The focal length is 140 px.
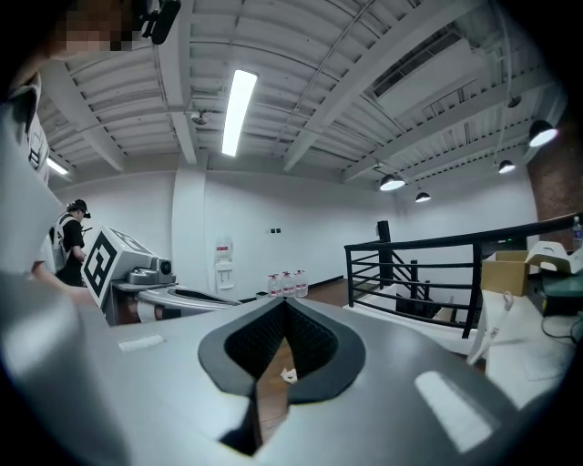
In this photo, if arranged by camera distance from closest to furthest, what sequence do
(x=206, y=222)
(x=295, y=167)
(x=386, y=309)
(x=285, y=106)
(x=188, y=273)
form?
(x=386, y=309) < (x=285, y=106) < (x=188, y=273) < (x=206, y=222) < (x=295, y=167)

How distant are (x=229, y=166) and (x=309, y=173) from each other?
1.893 m

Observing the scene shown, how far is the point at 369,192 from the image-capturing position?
4339 millimetres

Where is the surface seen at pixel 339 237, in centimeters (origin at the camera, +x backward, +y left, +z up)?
(-351.0, -136.3, -20.4)

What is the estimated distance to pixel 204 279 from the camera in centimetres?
199.5

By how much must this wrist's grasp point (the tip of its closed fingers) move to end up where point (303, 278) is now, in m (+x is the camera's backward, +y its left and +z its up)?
(-2.604, -0.333, -0.964)

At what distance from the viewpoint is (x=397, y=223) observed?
5068mm

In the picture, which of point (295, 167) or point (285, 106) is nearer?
point (285, 106)

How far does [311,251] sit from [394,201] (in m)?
5.035

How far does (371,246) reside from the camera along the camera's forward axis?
4.763 feet

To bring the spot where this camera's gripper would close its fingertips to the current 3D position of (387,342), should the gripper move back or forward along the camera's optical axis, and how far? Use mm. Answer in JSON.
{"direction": "back", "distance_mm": 50}

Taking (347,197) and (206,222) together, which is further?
(347,197)

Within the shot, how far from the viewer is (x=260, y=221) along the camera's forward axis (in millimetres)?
2704

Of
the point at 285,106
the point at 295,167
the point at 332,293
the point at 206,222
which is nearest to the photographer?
the point at 285,106

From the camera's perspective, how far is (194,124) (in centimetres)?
153.3

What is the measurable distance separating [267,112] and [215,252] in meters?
2.389

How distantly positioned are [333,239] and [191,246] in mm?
3105

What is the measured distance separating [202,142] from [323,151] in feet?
8.112

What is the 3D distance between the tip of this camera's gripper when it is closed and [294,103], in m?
2.354

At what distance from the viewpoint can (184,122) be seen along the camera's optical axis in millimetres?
1193

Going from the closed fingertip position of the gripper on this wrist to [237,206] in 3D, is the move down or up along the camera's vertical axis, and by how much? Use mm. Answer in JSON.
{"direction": "up", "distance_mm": 502}

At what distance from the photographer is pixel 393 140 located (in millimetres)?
2211

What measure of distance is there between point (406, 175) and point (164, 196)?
642.0 centimetres

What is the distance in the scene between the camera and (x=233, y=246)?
8.029 ft

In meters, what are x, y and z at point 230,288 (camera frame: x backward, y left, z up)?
(-2.071, 0.954, -0.986)

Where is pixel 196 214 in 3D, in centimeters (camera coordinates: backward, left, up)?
(-204.2, 152.4, 25.1)

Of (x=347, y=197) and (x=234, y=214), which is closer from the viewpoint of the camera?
(x=234, y=214)
